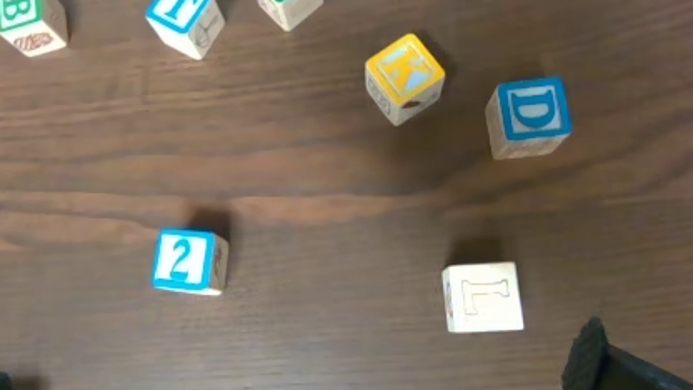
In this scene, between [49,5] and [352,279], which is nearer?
[352,279]

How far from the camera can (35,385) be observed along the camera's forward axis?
11.01 inches

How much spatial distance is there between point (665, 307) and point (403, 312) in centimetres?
12.4

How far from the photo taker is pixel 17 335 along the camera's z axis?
0.941 feet

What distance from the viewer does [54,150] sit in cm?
31.3

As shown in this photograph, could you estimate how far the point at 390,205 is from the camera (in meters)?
0.296

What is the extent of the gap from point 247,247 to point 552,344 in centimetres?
16.2

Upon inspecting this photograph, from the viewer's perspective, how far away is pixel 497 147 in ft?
0.949

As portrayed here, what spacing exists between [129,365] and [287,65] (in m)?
0.192

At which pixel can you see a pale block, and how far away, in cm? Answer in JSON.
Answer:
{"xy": [482, 295], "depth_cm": 25.3}

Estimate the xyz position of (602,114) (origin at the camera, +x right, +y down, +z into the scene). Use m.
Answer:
(0.133, -0.042, 0.304)

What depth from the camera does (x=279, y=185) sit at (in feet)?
0.989

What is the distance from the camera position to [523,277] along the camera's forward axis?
28.5 cm

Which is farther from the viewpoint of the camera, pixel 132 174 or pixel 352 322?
pixel 132 174

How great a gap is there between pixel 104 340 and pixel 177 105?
0.142 metres

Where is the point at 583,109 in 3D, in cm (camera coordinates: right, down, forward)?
(12.5, -4.5, 30.5)

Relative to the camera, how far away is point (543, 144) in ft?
0.915

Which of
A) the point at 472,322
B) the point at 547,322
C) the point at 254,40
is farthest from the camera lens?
the point at 254,40
